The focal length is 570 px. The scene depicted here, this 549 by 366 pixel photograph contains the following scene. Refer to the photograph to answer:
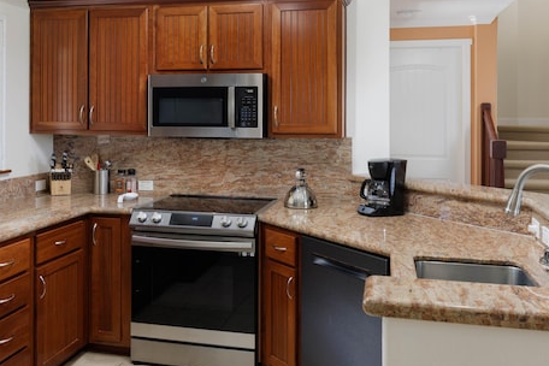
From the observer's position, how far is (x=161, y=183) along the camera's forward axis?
12.9 ft

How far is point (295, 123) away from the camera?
3392mm

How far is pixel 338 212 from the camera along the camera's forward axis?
3.24m

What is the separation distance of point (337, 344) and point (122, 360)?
137cm

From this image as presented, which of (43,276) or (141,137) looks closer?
(43,276)

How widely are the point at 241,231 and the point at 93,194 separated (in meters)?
1.35

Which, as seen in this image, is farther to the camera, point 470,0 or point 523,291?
point 470,0

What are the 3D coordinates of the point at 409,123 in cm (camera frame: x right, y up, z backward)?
(123, 55, -532)

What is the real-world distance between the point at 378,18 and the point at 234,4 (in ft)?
3.11

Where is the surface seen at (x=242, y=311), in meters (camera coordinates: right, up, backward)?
(-0.17, -0.69, -3.12)

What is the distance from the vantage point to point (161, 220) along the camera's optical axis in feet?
10.4

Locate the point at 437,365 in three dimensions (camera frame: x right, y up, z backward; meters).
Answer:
(0.29, -0.32, -1.05)

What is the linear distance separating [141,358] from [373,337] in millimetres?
1473

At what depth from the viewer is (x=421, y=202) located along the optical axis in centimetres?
326

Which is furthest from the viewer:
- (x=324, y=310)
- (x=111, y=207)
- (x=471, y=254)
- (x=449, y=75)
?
(x=449, y=75)

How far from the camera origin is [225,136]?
136 inches

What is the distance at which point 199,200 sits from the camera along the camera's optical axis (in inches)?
143

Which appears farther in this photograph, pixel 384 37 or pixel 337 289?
pixel 384 37

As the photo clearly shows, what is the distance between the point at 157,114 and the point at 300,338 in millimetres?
1577

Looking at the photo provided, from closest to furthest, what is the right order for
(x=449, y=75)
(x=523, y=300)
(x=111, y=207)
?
(x=523, y=300)
(x=111, y=207)
(x=449, y=75)

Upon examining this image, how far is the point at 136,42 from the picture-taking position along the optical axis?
3.52m

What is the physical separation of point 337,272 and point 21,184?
7.24 ft

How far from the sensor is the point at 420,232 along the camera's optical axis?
108 inches
